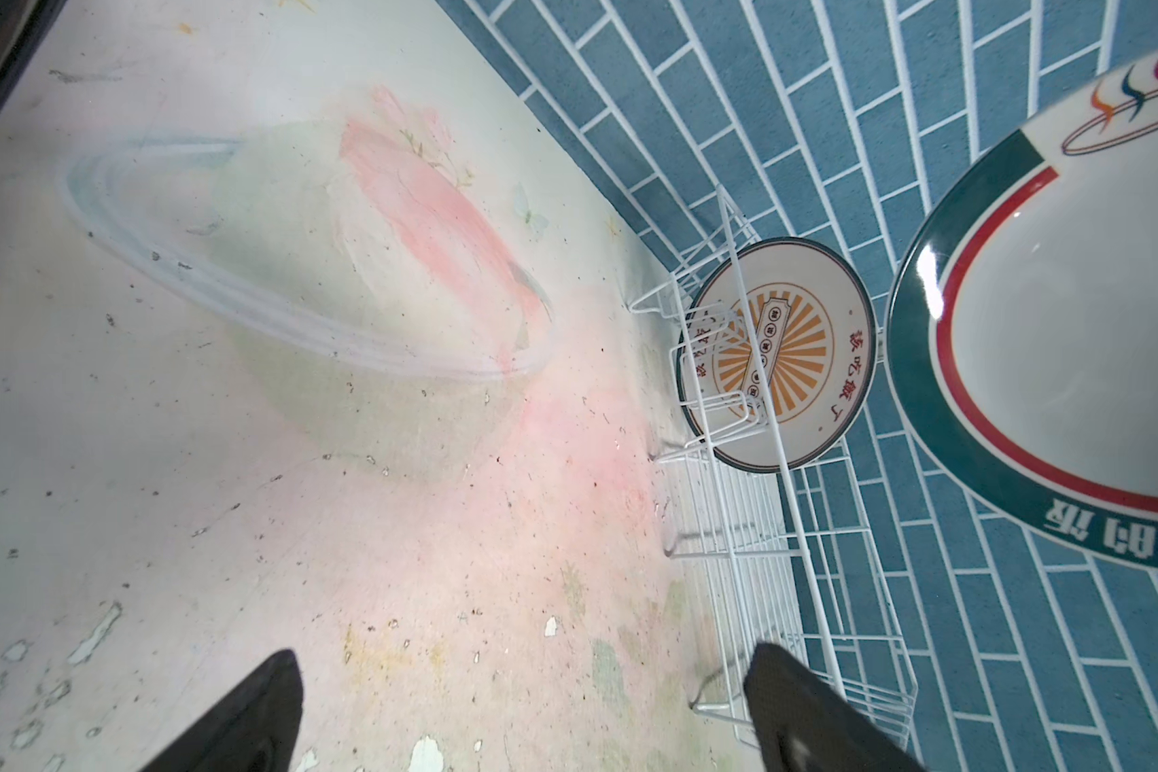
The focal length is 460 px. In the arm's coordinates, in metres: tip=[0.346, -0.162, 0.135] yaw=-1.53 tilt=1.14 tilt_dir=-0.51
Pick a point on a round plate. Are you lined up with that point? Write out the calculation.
Round plate: at (810, 306)
Spot straight below the gripper: (279, 634)
Error right in the image ~ 0.314 m
Error up in the image ~ 0.219 m
Image right, in the arm's axes = (cos(yaw), sin(yaw)) = (cos(-1.53), sin(-1.53)) = (0.041, -0.999)
Image up, in the arm's axes = (-sin(yaw), cos(yaw)) = (0.999, 0.041)
Move = error right * image right + error up * image up = 0.314 * (0.041, -0.999) + 0.219 * (0.999, 0.041) = (0.232, -0.305) m
Goal = tip + move = (0.346, -0.162) + (0.232, -0.305) = (0.578, -0.467) m
Distance to move = sqrt(0.232**2 + (-0.305)**2) = 0.383 m
Lined up (within 0.02 m)? 0.383 >= 0.02, so no
